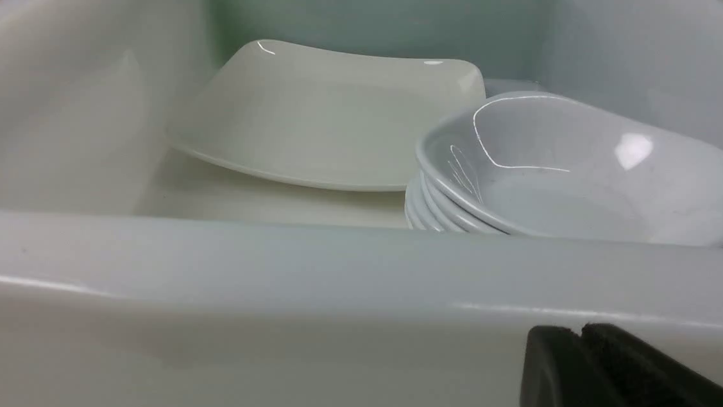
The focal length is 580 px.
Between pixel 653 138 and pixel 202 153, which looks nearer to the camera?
pixel 653 138

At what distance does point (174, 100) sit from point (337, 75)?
15.7 cm

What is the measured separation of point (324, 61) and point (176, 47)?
0.144 meters

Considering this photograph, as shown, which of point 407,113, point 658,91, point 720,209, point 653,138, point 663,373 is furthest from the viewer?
point 407,113

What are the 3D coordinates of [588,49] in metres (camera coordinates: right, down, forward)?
(0.189, -0.128, 0.494)

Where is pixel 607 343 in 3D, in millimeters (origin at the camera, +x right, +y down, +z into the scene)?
(45, 25, 106)

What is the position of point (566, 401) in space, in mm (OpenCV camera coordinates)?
(32, 31, 91)

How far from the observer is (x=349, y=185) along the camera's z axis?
0.370 metres

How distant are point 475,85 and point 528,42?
0.108 metres

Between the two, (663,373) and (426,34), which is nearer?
(663,373)

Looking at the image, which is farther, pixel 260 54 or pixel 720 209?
pixel 260 54

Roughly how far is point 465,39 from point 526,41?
0.194 ft

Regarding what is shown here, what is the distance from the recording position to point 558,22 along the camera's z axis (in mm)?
555

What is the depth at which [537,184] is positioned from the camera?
0.260 metres

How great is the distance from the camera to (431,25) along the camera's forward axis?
1.866 feet

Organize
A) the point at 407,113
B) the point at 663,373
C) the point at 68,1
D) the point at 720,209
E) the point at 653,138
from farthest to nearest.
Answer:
the point at 407,113 → the point at 68,1 → the point at 653,138 → the point at 720,209 → the point at 663,373

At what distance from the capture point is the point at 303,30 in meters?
0.574

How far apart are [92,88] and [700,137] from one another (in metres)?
0.355

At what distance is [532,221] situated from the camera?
239 millimetres

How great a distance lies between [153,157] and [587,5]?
37.9 centimetres

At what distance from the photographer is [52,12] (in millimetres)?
307

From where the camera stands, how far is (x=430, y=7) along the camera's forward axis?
561mm

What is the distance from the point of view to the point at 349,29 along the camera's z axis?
572 millimetres
